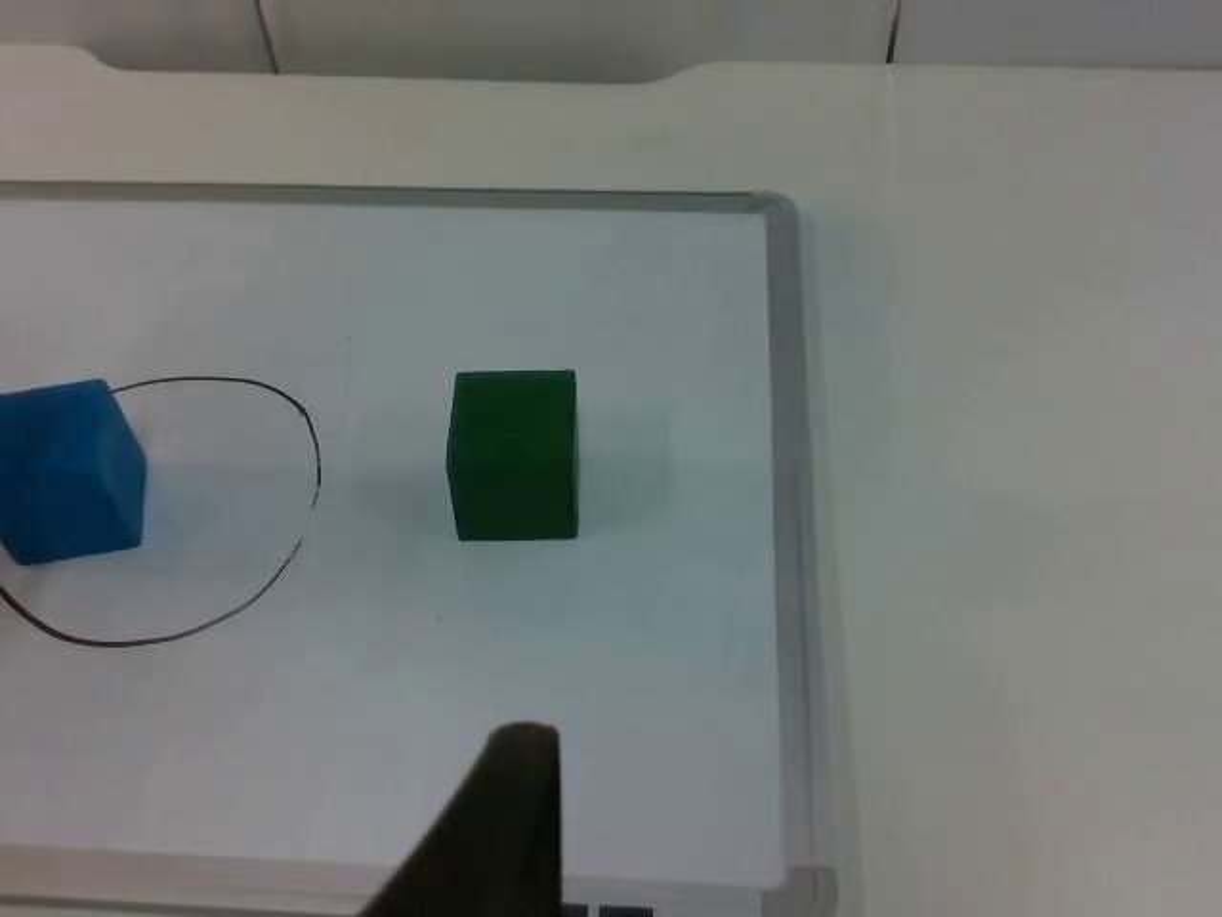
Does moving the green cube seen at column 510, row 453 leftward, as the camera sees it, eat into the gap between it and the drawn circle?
yes

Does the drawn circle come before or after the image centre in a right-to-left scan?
after

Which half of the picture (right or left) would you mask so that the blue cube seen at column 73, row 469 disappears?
left

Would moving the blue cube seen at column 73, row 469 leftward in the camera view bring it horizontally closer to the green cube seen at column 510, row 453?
no

